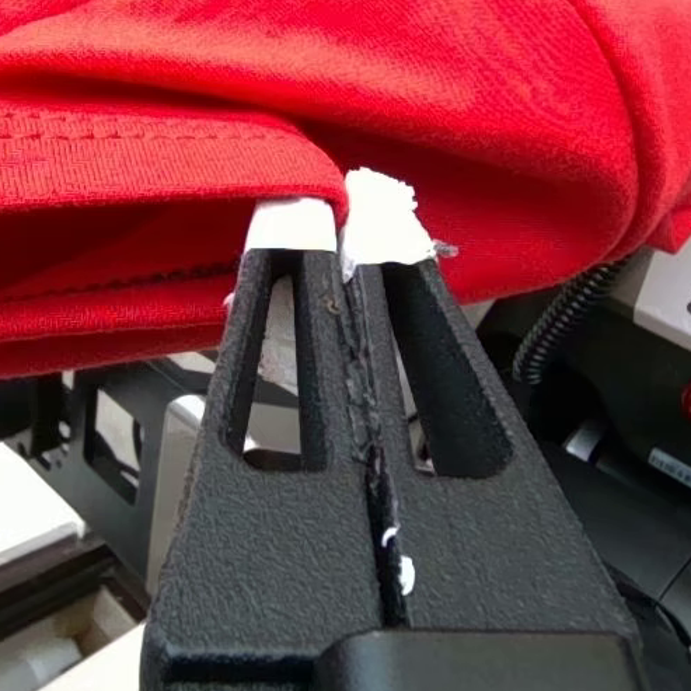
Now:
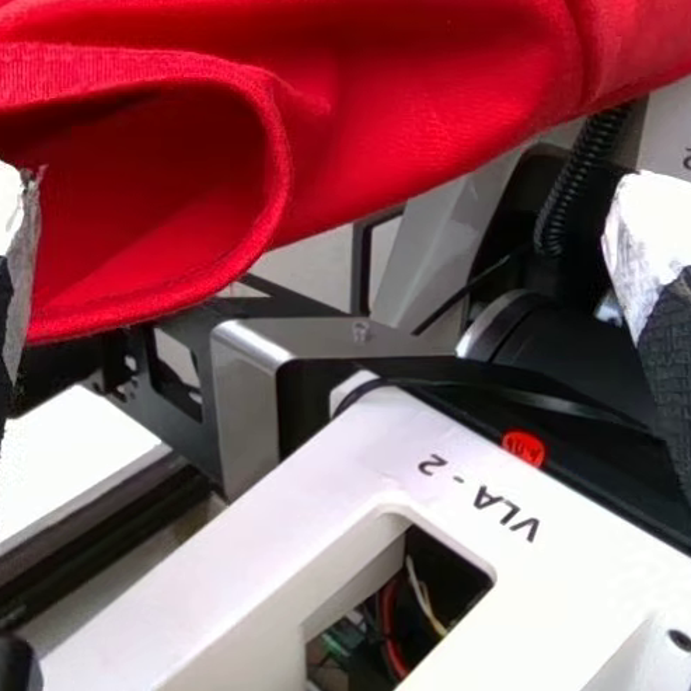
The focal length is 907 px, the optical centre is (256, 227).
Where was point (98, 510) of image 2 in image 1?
out of view
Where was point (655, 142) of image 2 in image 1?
[660, 281]
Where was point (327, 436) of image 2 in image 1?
hidden
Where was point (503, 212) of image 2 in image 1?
[484, 331]
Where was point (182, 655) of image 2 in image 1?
out of view
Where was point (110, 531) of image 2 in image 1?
out of view
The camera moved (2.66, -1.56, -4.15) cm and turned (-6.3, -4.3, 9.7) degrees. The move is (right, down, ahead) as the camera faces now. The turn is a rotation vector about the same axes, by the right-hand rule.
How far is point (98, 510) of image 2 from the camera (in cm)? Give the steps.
In image 1: out of view, so can't triangulate
Estimated depth ≈ 131.5 cm
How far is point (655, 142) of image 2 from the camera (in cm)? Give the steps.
In image 1: (660, 281)
Lens distortion: small
Without the rotation = (660, 281) rotated by (6.3, 4.3, -9.7) degrees = (741, 104)
Shift in x = 741 - 655 = 86 px
Pixels from centre = 741 - 256 = 485 px
Depth = (focal length · move right - pixels from centre · move ahead) / shift = (907 · 2.66 - 485 · (-4.15)) / 86 = (2412.62 - (-2012.75)) / 86 = 4425.37 / 86 = 51.5 cm
